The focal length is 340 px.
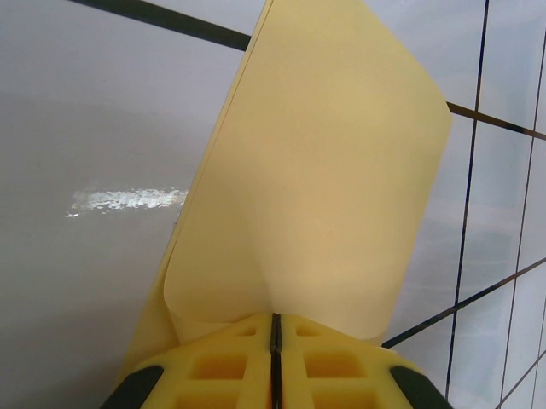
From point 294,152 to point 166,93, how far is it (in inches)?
1.50

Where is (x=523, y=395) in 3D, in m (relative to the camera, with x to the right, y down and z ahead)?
(0.221, 0.167, 0.294)

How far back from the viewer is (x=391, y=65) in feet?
0.386

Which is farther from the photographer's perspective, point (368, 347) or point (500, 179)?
point (500, 179)

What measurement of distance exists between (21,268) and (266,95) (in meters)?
0.064

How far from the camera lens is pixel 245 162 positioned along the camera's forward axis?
8.4cm

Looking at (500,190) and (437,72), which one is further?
(500,190)

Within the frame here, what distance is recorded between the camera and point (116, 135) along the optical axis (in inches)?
2.56

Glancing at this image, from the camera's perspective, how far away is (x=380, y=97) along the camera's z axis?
0.116 metres

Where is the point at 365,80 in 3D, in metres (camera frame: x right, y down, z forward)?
(0.031, -0.041, 0.110)

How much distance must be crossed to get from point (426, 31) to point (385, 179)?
6.2 cm

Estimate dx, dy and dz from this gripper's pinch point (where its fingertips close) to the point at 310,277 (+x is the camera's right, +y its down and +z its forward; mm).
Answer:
(11, -12, 10)

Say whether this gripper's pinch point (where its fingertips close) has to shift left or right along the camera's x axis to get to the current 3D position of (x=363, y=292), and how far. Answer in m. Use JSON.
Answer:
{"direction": "right", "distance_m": 0.032}

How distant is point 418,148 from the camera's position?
0.136m

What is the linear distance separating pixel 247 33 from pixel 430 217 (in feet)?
0.368

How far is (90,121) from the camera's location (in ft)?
0.204

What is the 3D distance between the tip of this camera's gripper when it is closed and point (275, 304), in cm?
0.7

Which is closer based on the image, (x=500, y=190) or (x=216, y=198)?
(x=216, y=198)

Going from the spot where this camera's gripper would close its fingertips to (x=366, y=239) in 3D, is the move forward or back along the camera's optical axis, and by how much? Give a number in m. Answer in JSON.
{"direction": "forward", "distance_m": 0.026}

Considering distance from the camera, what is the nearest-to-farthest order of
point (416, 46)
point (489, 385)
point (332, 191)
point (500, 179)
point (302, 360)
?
1. point (302, 360)
2. point (332, 191)
3. point (416, 46)
4. point (500, 179)
5. point (489, 385)

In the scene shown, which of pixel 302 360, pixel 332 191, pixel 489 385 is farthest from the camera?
pixel 489 385

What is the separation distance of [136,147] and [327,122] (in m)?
0.057

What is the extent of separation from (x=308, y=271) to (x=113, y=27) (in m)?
0.079

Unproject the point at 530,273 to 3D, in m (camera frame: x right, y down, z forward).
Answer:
(0.205, 0.054, 0.265)

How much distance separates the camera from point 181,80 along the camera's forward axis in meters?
0.072

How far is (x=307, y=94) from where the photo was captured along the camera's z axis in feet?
0.311

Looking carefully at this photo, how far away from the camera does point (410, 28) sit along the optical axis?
0.404 ft
